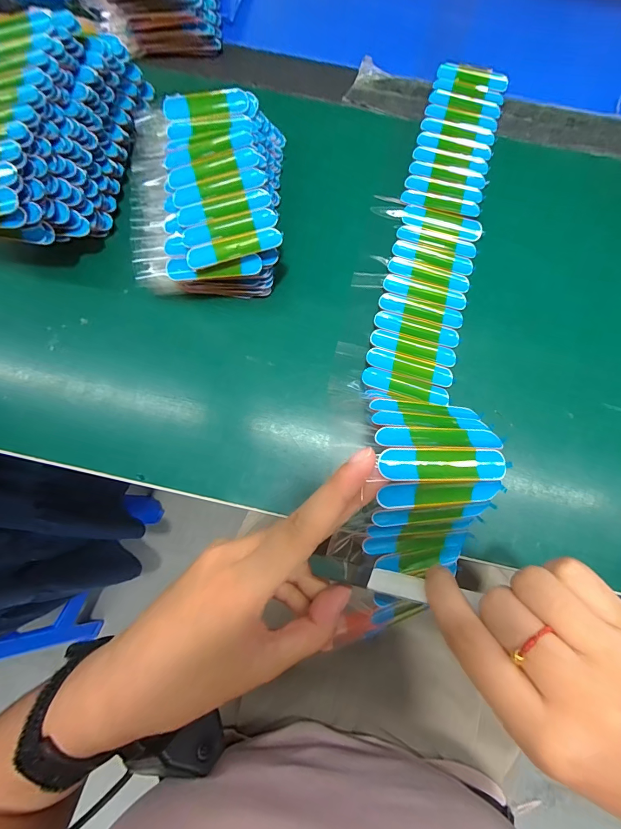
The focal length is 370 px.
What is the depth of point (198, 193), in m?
0.250
